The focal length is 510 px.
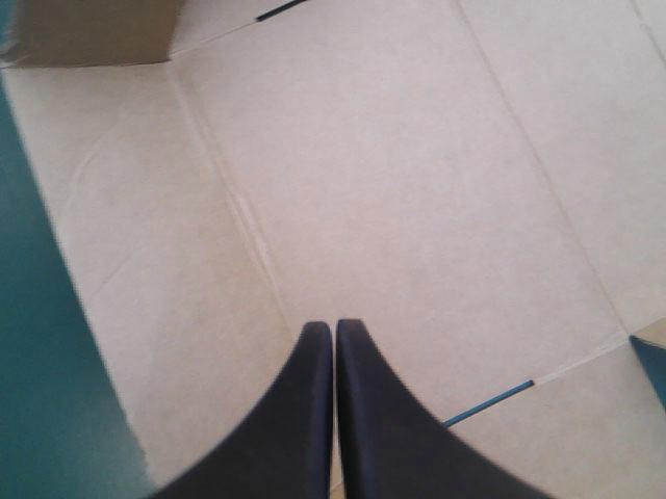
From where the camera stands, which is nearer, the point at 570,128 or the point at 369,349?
the point at 369,349

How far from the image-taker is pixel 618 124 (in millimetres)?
332

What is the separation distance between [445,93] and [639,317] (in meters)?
0.18

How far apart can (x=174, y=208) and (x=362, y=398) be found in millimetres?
270

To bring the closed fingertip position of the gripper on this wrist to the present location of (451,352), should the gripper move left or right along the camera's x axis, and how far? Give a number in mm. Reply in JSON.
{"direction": "right", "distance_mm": 74}

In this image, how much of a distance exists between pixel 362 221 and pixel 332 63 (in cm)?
10.9

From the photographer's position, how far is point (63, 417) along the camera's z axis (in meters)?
0.32

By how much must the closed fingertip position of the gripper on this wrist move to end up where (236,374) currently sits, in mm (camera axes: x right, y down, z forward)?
(-58, 61, 197)

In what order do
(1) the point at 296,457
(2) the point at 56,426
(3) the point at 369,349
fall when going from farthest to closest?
(2) the point at 56,426
(3) the point at 369,349
(1) the point at 296,457

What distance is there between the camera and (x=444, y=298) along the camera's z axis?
0.32m

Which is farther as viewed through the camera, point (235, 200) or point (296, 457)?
point (235, 200)

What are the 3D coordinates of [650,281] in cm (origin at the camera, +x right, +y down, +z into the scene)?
(20.0, 3.6, 32.3)

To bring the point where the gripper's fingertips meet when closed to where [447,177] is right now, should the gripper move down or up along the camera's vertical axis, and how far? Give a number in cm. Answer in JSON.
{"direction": "up", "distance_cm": 6.2}

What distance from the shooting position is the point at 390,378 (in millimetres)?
89

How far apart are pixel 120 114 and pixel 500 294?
0.880 feet

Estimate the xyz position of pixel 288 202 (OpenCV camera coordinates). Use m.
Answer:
(-0.026, -0.014, 0.334)

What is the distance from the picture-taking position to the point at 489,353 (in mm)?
320

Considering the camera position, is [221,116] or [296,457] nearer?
[296,457]

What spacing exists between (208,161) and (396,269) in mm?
140

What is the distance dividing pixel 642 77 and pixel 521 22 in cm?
8.4

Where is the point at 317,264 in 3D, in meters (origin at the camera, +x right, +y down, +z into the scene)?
(-0.007, 0.026, 0.328)

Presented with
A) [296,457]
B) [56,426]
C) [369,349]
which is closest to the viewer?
[296,457]

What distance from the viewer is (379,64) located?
343 mm

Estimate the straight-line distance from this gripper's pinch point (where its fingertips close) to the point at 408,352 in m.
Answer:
0.21

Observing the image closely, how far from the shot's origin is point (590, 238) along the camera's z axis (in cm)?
32.6

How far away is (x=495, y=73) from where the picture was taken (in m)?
0.34

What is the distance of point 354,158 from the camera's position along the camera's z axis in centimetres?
33.6
